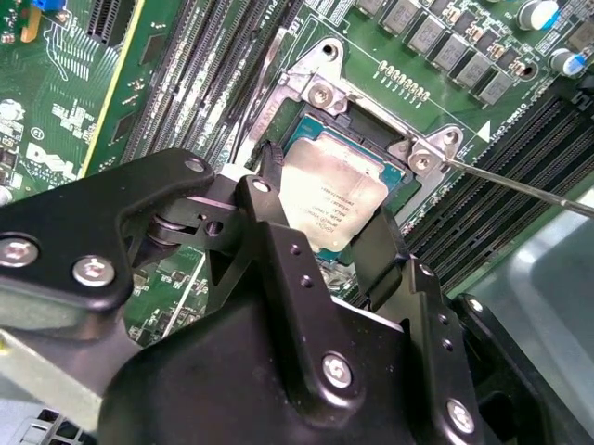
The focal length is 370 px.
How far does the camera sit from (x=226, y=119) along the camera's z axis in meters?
0.139

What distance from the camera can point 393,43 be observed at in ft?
0.408

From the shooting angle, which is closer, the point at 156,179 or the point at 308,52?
the point at 156,179

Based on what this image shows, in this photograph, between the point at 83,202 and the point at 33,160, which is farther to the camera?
the point at 33,160

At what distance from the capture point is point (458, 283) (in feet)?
0.580

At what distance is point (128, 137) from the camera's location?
13.9 centimetres

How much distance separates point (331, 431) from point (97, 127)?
103 mm

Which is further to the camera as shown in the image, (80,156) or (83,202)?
(80,156)

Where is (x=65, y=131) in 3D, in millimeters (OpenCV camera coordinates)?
(-93, -36, 147)

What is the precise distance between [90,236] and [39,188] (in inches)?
4.75

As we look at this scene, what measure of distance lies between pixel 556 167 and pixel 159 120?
0.155 m

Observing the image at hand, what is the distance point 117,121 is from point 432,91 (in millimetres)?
110

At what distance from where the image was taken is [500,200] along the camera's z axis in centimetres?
15.4

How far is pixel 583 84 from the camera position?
118 mm

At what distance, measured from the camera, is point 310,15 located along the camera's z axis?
0.121 metres

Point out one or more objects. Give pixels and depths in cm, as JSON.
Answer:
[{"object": "cpu", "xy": [333, 198], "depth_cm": 15.1}]

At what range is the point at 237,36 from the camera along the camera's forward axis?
12.4 cm

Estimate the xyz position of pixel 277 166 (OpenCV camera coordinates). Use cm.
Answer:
(-0.6, -1.9, 13.4)
